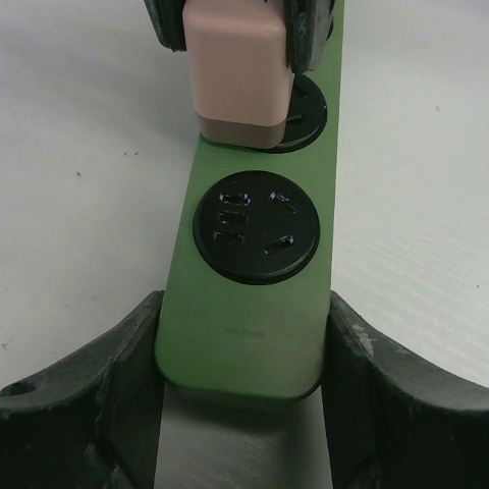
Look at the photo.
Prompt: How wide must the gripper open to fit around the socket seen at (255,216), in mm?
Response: The physical width of the socket seen at (255,216) comes out to 35 millimetres.

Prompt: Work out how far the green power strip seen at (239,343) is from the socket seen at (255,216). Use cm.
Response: The green power strip seen at (239,343) and the socket seen at (255,216) sit about 3.6 centimetres from each other.

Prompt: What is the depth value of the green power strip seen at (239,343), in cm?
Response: The camera is separated from the green power strip seen at (239,343) by 11.3 centimetres.

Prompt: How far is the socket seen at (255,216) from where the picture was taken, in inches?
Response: The range from the camera to the socket seen at (255,216) is 5.0 inches.

